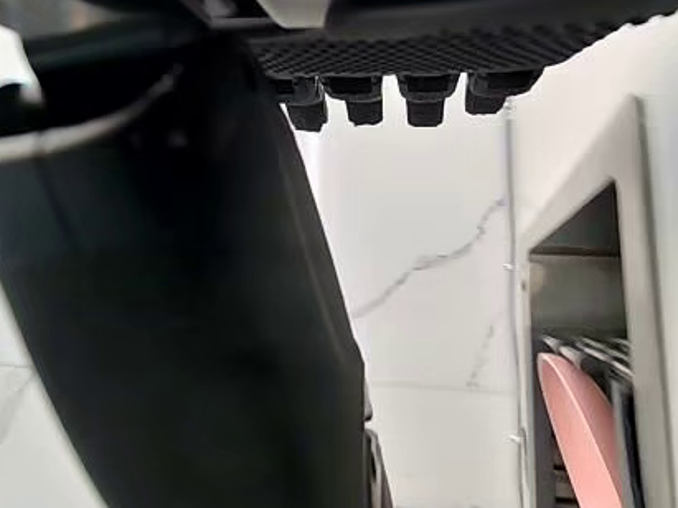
**In terms of depth, which comes first from the camera: the spot at (51, 301) or the spot at (573, 373)?**
The spot at (51, 301).

**What is the distance between the camera and the spot at (136, 291)?**
Approximately 51mm.

**camera to the spot at (371, 489) distance pls**
Approximately 81mm.

